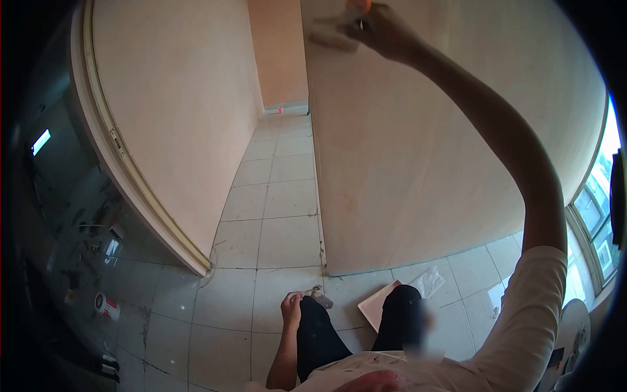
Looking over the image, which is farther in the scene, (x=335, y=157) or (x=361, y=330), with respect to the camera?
(x=361, y=330)

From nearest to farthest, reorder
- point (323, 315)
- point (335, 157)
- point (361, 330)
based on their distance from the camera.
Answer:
point (335, 157) → point (323, 315) → point (361, 330)

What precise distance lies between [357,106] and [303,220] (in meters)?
1.032

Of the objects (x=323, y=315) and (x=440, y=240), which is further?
(x=440, y=240)

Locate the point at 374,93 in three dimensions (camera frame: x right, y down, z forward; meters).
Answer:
(0.123, -0.235, 0.393)

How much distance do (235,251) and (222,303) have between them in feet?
1.189

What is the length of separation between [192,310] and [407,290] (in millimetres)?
1120

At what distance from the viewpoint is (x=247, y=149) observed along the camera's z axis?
1.965 meters

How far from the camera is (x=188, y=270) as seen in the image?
1.072 m

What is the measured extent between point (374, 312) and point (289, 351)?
0.541 metres

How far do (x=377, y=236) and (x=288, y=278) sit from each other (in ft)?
1.865

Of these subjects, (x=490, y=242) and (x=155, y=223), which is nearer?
(x=155, y=223)

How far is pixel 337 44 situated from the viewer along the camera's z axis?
0.994ft

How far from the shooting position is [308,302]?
2.237ft

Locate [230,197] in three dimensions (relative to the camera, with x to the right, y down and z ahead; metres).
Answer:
(-0.711, -0.009, 1.508)

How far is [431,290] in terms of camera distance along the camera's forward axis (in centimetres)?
89.5

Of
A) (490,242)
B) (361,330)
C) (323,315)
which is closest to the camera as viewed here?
(323,315)

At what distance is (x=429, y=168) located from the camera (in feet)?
1.900

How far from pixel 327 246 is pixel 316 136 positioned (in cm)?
50.2

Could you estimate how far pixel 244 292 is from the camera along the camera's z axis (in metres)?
0.990

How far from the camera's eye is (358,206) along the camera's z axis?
2.124ft

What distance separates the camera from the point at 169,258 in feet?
3.381

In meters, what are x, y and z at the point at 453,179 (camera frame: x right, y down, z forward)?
(0.512, -0.074, 0.637)
